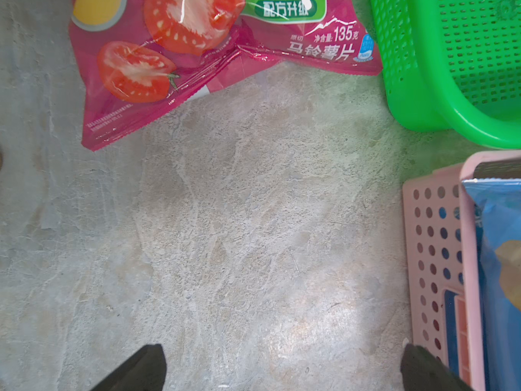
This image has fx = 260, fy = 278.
- What's the lateral misalignment of the magenta bag @ x=175, y=30 relative to the jaws (cm)?
- left 5.9 centimeters
- Work out how far the gripper fingertips are from the pink basket @ x=439, y=236. Answer in cm.
- 15.6 centimeters
- Need depth of the magenta bag @ x=175, y=30 from the camera. Answer in cm.
- 13.7 centimeters
